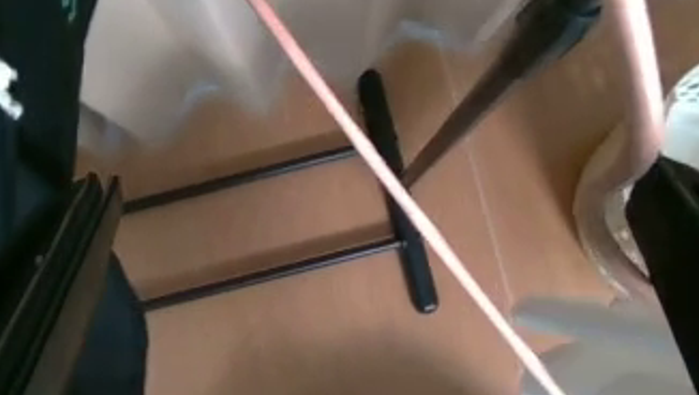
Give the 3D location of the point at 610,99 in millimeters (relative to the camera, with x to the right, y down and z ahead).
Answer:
(437, -164, 1211)

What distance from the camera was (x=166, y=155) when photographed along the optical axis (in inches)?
46.12

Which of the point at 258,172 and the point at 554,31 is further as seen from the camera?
the point at 258,172

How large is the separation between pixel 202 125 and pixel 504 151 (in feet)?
1.667

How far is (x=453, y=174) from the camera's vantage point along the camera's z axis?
1180 mm

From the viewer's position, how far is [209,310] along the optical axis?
1.137 meters

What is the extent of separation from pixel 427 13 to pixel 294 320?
53.9 centimetres

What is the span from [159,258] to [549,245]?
0.644 meters

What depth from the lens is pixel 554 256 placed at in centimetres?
116.5

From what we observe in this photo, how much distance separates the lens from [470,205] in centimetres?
117.4

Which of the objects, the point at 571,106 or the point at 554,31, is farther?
the point at 571,106

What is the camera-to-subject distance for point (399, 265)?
3.811 feet

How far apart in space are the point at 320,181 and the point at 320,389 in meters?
0.341

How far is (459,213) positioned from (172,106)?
49.8cm

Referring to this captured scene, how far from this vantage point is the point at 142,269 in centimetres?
114.7

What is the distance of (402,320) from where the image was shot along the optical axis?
114.8 centimetres

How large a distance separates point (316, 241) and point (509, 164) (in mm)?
346

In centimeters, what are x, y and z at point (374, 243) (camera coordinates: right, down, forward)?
(3.8, 7.7, 114.8)

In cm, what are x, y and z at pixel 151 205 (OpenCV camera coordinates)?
(-33.0, 1.3, 114.8)

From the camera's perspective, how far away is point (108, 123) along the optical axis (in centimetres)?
107.4
